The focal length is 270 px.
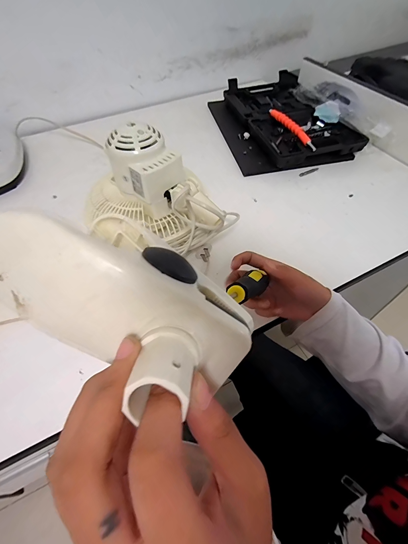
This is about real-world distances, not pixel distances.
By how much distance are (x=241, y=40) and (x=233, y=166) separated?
462 mm

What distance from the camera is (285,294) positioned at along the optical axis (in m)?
0.34

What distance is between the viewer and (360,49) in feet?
3.15

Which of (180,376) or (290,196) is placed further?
(290,196)

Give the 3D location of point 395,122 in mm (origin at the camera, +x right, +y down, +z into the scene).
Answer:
(381, -297, 529)

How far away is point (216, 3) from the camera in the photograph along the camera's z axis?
67.2cm

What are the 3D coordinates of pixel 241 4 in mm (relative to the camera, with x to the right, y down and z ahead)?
(99, -702, 697)

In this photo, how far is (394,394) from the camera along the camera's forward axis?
31.0 centimetres

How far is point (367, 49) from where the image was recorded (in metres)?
0.95

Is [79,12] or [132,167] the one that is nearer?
[132,167]

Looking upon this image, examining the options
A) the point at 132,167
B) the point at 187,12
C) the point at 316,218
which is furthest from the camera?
the point at 187,12

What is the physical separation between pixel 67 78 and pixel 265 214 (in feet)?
1.86

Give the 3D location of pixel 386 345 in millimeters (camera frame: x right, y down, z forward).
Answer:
(225, 90, 328)

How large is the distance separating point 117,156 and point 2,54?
46.5cm

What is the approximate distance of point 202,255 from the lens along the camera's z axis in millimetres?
416

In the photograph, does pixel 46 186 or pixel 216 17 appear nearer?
pixel 46 186

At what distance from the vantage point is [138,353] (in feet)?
0.37

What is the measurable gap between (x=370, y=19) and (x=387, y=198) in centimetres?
76.6

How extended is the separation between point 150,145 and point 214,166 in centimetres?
23.0

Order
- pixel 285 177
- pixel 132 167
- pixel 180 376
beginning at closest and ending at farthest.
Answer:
pixel 180 376
pixel 132 167
pixel 285 177

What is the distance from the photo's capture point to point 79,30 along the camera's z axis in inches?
22.79

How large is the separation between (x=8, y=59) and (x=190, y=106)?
414mm

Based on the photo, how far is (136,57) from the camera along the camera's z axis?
0.66 m
